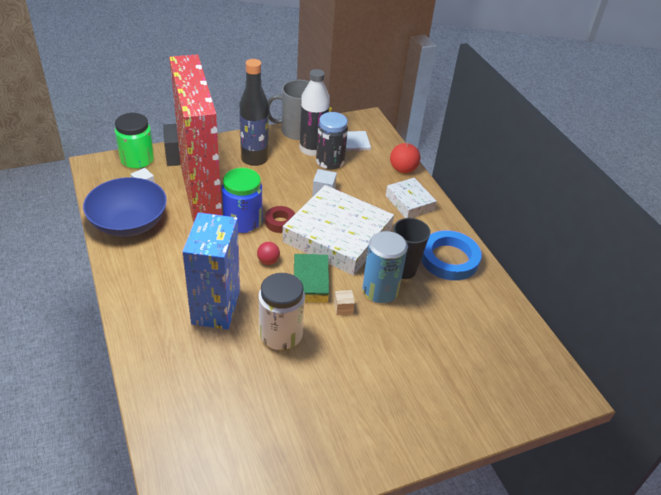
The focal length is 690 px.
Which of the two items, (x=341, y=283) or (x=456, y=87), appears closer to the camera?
(x=341, y=283)

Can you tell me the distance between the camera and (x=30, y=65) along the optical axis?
8.378 feet

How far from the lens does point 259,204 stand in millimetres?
1304

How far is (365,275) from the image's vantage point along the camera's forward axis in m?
1.205

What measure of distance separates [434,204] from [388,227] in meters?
0.125

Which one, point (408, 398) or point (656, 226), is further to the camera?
point (656, 226)

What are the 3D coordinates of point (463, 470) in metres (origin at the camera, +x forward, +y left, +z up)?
(1.021, -0.198, -0.332)

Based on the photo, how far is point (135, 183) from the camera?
1.357 m

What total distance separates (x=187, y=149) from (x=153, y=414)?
1.478ft

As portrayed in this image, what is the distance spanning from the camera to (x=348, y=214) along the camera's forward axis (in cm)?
132.9

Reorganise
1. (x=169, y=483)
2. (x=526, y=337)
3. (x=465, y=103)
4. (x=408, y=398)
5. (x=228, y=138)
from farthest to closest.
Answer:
(x=465, y=103), (x=228, y=138), (x=526, y=337), (x=408, y=398), (x=169, y=483)

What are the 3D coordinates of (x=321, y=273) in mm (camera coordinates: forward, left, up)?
(1231, 16, -47)

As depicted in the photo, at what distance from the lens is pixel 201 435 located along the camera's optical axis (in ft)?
3.328

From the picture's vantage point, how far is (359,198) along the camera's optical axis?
56.41 inches

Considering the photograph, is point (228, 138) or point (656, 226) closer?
point (656, 226)

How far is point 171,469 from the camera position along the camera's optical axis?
0.972 meters

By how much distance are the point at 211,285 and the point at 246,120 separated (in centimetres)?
45.7

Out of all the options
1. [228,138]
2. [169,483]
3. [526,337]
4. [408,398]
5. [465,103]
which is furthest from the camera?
[465,103]

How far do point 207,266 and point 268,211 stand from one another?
32.1cm

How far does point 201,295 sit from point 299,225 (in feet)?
0.887

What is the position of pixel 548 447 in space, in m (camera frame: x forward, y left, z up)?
(1.685, -0.534, -0.492)

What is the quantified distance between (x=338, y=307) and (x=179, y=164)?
0.523 metres

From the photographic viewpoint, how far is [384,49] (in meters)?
2.737
